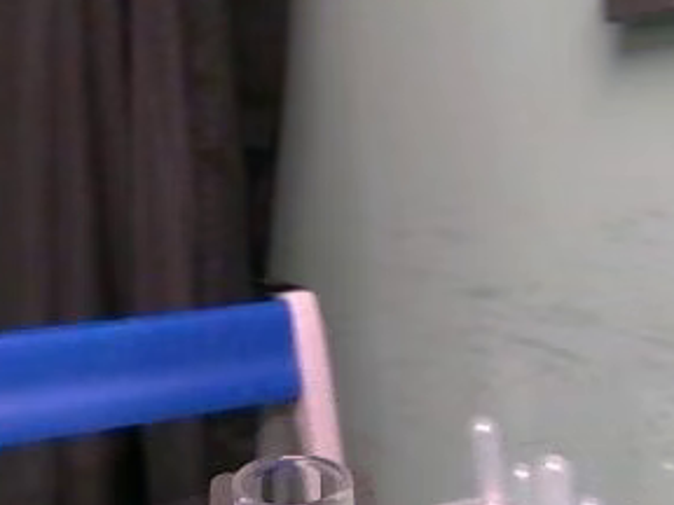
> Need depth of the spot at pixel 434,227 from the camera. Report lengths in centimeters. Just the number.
114.2
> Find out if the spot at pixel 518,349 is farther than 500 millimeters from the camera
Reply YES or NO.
YES
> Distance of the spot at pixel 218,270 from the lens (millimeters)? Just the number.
962
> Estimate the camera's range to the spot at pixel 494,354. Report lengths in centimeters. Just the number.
107.0
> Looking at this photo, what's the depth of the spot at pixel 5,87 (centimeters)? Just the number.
111.9
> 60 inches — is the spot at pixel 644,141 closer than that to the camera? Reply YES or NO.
YES
